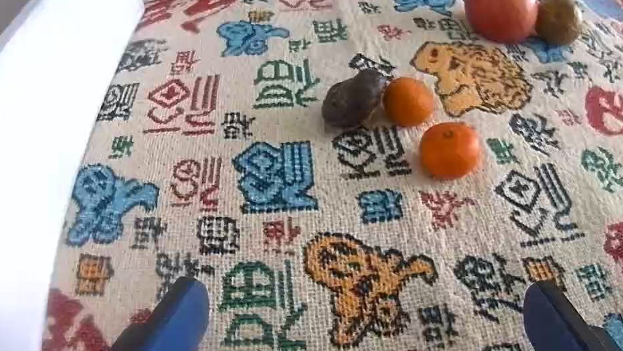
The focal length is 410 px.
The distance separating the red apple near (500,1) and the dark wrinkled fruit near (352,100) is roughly 17.5 centimeters.
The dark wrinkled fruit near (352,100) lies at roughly 22.9 centimeters from the camera.
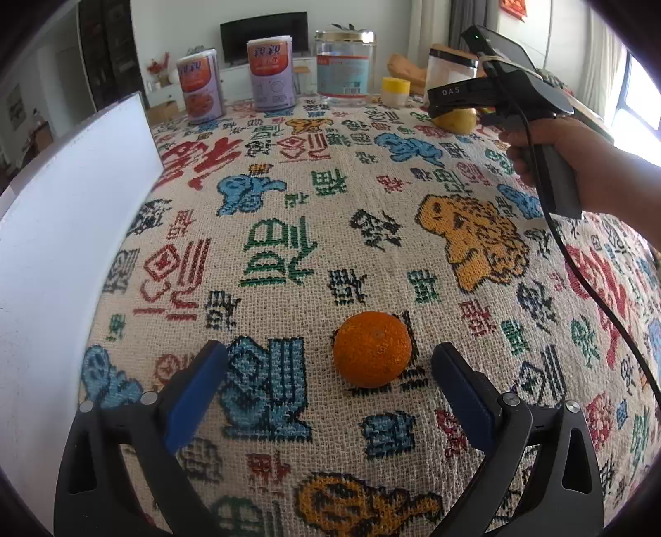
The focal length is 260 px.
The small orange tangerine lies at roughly 9.3 centimeters from the camera.
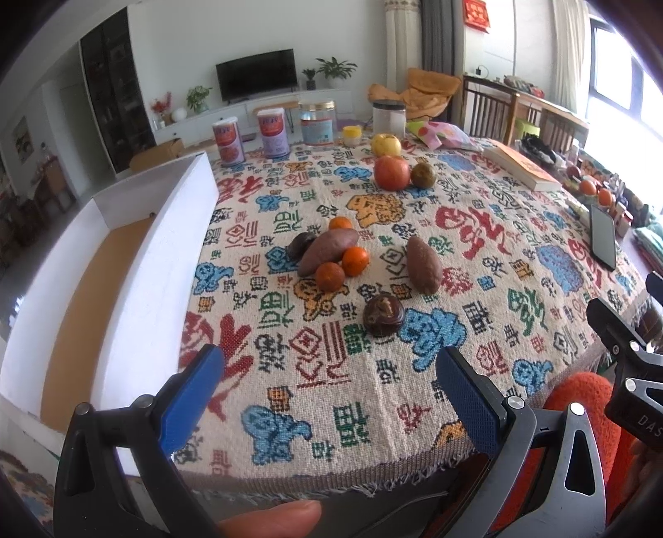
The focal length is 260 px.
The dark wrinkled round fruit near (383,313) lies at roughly 23.5 centimeters from the camera.
